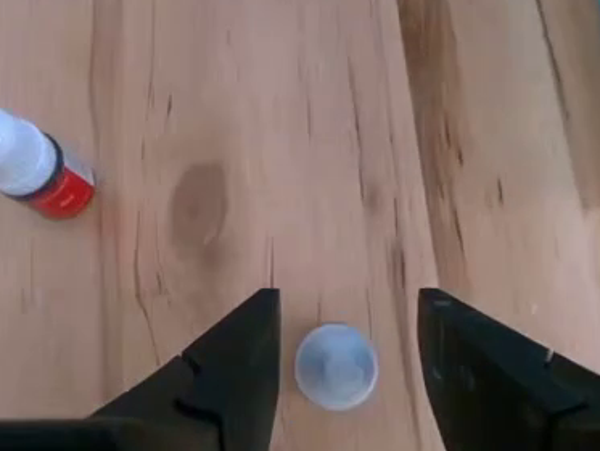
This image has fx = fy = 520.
Estimate how far from the lens the red label seen at 63,195 is.
1. 0.07 meters
2. 0.14 meters
=> 2
Depth estimate for the point at 150,432, please.
1. 0.04 meters
2. 0.06 meters
3. 0.10 meters
=> 1
Camera-to-point at 135,152 range?
1. 0.31 meters
2. 0.08 meters
3. 0.16 meters
=> 3
Is the point at 300,406 out past 0.3 meters from the camera?
1. Yes
2. No
=> 2
i need the depth for the point at 287,303
1. 0.30 meters
2. 0.14 meters
3. 0.64 meters
=> 2
What's the camera depth reading for the point at 115,374?
1. 0.07 meters
2. 0.30 meters
3. 0.14 meters
4. 0.64 meters
=> 3
Tell me how far it is between the red label seen at 63,195 and the point at 115,374.
1. 0.03 meters
2. 0.05 meters
3. 0.02 meters
=> 2
